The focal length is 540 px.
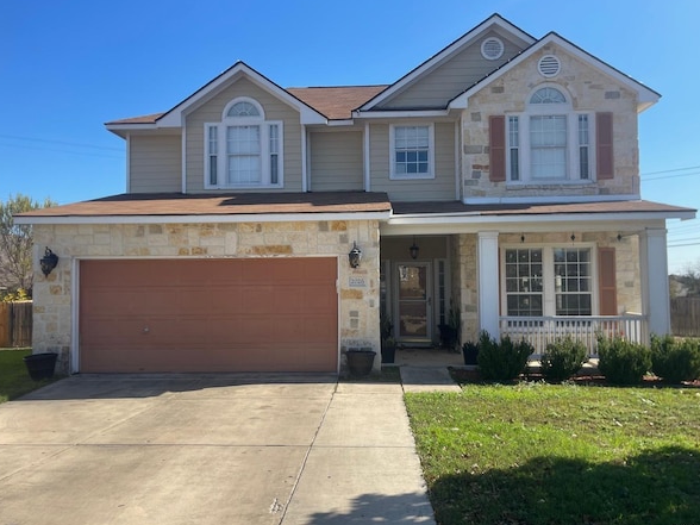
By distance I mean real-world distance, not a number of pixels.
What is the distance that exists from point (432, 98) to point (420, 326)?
6116 millimetres

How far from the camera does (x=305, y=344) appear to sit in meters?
10.9

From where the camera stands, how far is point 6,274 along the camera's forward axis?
2890 cm

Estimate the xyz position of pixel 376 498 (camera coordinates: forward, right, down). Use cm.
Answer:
(471, 23, 204)

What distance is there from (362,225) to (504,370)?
12.6 feet

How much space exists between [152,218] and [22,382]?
3934mm

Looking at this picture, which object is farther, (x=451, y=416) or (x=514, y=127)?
(x=514, y=127)

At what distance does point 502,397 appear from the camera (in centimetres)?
852

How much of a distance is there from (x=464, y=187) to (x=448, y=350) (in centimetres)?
424

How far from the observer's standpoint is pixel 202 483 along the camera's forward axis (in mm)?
5099

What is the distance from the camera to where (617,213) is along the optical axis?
1067 cm

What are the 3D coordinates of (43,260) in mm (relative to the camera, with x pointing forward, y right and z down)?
(10710, -6100, -49)

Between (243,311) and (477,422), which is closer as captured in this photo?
(477,422)

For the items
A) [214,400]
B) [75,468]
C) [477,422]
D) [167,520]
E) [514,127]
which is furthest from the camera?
[514,127]

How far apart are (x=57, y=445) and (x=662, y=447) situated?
22.4 ft

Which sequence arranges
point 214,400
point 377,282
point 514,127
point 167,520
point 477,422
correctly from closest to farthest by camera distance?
point 167,520
point 477,422
point 214,400
point 377,282
point 514,127

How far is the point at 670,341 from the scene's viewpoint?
10.00 m

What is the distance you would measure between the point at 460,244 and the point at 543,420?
647cm

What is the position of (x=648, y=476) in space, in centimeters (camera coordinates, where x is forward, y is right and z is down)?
(488, 267, 192)

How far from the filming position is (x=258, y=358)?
35.9ft

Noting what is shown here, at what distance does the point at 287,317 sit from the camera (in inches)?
430

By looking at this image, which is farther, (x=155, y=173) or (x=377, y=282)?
(x=155, y=173)

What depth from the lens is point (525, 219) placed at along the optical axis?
35.8 feet
